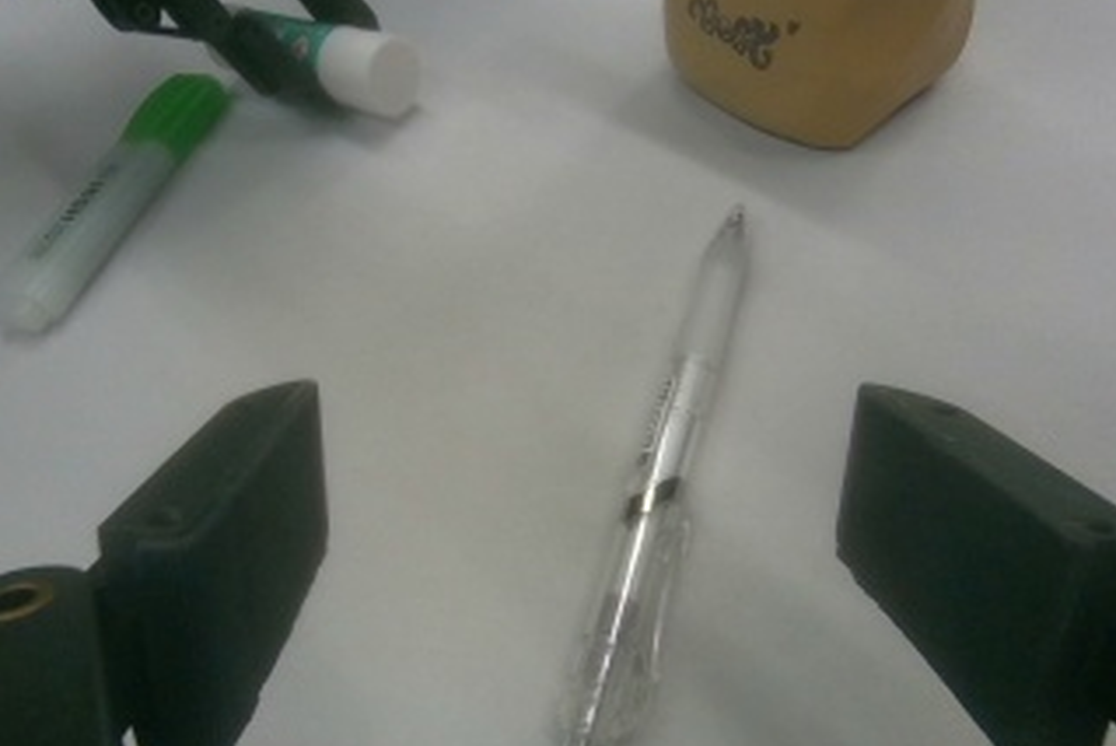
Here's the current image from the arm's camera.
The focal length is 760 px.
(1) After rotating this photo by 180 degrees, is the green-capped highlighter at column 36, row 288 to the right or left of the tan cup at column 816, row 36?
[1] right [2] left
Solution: 1
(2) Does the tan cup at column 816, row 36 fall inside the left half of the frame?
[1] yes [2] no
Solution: 2
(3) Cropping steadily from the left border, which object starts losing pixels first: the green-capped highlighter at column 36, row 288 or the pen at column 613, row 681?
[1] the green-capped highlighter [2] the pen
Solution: 1
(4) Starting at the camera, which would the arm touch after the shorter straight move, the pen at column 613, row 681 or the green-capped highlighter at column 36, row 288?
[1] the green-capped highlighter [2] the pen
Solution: 2
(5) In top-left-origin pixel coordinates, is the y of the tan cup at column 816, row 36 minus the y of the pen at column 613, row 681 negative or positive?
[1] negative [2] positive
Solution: 1
